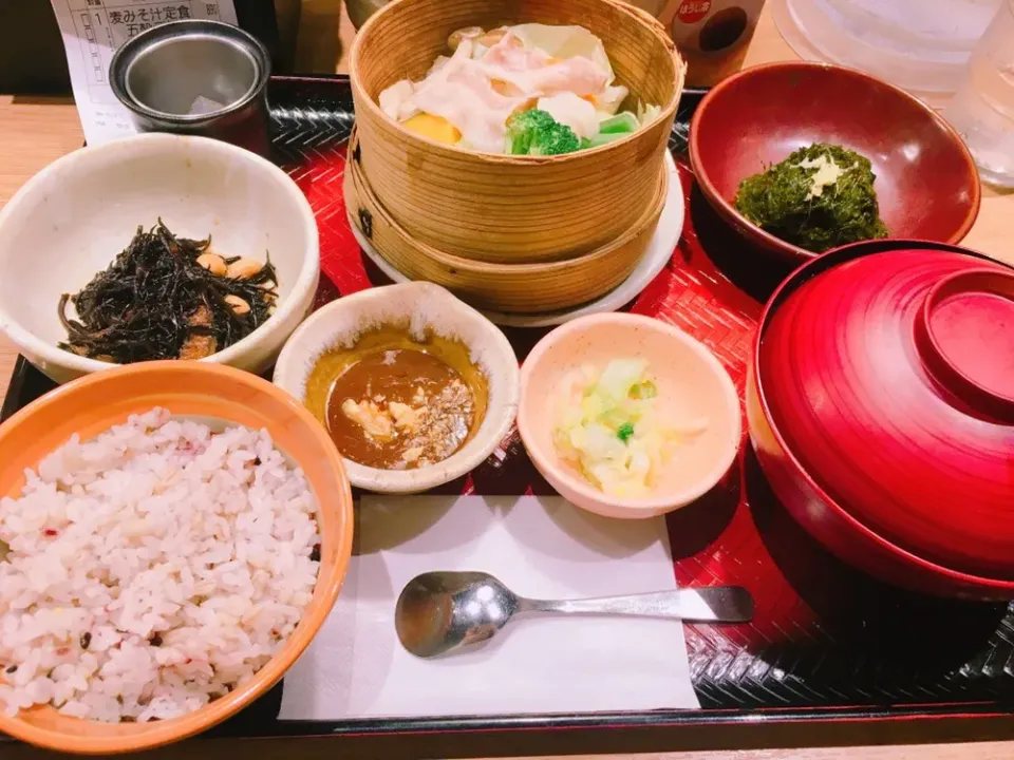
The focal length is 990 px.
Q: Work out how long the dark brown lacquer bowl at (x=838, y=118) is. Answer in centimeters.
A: 14.1
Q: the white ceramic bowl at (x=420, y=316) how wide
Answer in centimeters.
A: 8.7
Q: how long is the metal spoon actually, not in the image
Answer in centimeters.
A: 12.5
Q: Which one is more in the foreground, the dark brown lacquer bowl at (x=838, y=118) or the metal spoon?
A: metal spoon
